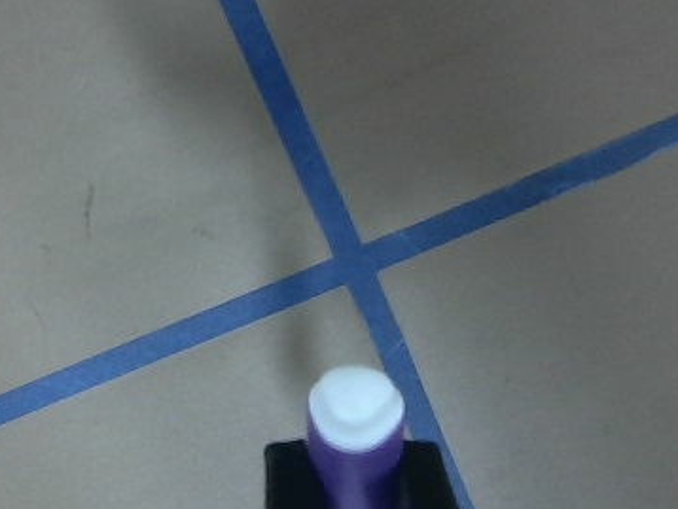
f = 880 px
Distance of the spot at (192, 52) from camera < 0.1 meters? Return a boolean.
false
Distance of the spot at (319, 434) from camera < 0.08 meters? Return a boolean.
false
Distance of the spot at (483, 44) from camera < 0.2 meters? Return a boolean.
false
Distance of the spot at (305, 35) from camera < 0.56 meters? Return a boolean.
true
Distance of the spot at (167, 456) from camera < 0.16 meters? Return a boolean.
false
Distance of the spot at (275, 216) from camera < 0.16 meters? Return a boolean.
false
Work out how far the spot at (319, 434) is from the spot at (167, 456). Tell me briefly.
Roughly 0.181 meters in a straight line.
